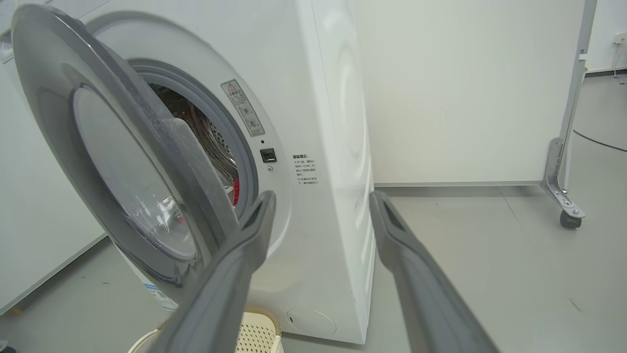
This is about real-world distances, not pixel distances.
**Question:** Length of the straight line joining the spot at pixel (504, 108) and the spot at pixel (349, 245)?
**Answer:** ~0.687 m.

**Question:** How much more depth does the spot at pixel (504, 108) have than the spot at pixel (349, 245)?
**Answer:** ~0.296 m.

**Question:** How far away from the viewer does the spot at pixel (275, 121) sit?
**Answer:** ~0.304 m.

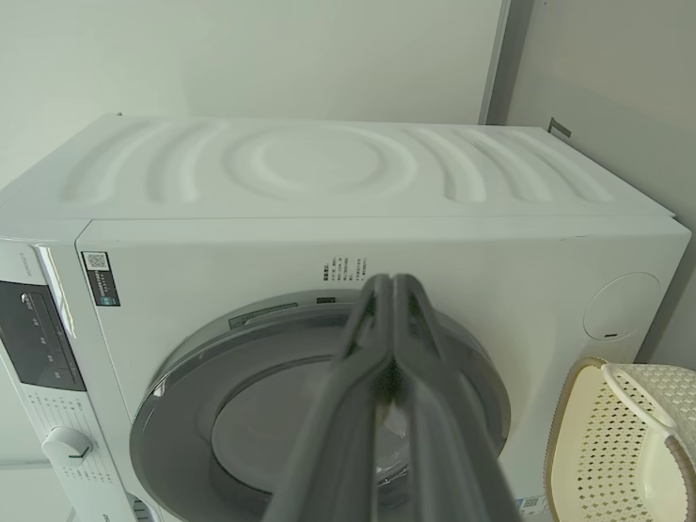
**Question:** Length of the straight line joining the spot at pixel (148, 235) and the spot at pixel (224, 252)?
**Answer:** ~0.073 m.

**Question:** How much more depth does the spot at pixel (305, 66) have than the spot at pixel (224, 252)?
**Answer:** ~0.451 m.

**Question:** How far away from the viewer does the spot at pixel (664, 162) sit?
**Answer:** ~0.592 m.

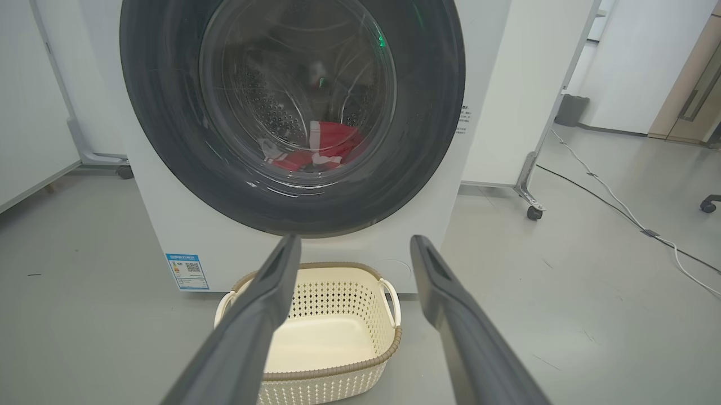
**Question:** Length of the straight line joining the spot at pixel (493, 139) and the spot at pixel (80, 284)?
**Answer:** ~1.349 m.

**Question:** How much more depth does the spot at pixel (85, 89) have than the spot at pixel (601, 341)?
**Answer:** ~0.275 m.

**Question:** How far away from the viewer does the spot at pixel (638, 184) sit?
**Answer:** ~1.559 m.

